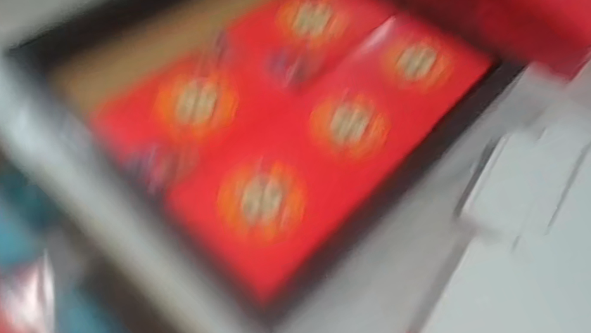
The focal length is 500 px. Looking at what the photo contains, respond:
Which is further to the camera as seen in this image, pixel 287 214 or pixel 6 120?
pixel 6 120

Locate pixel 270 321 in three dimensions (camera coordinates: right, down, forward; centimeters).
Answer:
(-2.2, 12.9, 42.2)

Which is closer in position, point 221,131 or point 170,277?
point 170,277

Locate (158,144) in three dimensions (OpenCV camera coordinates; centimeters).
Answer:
(-13.5, -2.1, 47.7)

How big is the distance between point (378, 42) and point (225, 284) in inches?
13.37

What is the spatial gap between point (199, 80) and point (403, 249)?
272 millimetres

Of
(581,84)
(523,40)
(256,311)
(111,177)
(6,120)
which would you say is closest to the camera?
(256,311)

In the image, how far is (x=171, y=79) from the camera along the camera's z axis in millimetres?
526

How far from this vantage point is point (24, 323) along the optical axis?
96.9 centimetres

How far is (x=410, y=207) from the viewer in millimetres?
489

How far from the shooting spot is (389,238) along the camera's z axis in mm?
475

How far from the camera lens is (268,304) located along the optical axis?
422 mm

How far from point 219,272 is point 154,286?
0.069 m

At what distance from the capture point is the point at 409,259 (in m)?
0.474

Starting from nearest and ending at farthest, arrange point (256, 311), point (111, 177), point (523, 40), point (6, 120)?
point (256, 311)
point (111, 177)
point (6, 120)
point (523, 40)

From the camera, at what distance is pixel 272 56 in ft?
1.866

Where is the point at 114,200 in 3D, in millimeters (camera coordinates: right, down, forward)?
(-174, 33, 462)

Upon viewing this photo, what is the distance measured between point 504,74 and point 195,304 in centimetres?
43.3

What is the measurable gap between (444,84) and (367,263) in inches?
8.94

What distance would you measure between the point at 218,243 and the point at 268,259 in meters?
0.046

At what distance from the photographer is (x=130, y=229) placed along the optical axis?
1.509ft

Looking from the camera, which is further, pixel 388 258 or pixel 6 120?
pixel 6 120

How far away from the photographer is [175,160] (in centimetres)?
46.9
